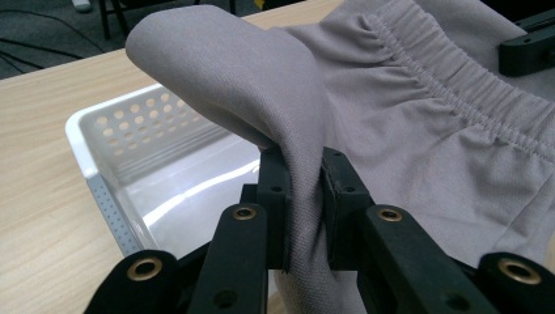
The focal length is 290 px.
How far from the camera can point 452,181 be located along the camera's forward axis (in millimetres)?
155

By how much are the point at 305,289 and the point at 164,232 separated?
233mm

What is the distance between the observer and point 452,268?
0.052 metres

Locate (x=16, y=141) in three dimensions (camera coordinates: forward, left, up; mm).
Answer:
(302, 280, 16)

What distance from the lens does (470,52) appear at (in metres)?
0.174

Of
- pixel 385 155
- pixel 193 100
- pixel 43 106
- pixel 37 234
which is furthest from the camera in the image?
pixel 43 106

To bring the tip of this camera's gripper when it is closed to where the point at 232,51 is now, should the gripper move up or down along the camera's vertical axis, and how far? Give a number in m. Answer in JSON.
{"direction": "up", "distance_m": 0.046}

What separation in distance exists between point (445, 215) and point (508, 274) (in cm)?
9.9

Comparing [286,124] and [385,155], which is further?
[385,155]

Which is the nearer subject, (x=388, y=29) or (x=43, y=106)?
(x=388, y=29)

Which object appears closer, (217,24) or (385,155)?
(217,24)

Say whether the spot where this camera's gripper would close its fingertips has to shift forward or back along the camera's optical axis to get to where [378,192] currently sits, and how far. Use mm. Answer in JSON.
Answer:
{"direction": "forward", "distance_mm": 38}

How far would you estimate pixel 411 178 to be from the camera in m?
0.159

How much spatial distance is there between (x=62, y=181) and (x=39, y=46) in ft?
4.454

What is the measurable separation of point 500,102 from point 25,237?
0.379m

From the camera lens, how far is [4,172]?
0.927ft

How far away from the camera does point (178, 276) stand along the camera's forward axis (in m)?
0.061

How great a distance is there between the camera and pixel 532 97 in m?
0.153

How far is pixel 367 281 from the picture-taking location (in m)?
0.071

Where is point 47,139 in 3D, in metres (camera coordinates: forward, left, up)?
(0.310, 0.253, 0.020)

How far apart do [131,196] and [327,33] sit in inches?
9.57

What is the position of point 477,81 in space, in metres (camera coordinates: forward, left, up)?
(0.164, -0.116, 0.044)

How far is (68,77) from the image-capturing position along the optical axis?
36.4 cm

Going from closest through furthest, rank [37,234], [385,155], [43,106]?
[385,155]
[37,234]
[43,106]

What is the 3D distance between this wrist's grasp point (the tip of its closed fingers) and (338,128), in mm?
64

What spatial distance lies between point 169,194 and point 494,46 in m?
0.296

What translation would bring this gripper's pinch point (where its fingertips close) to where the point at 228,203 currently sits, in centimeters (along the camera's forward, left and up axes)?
(19.1, 6.2, -4.2)
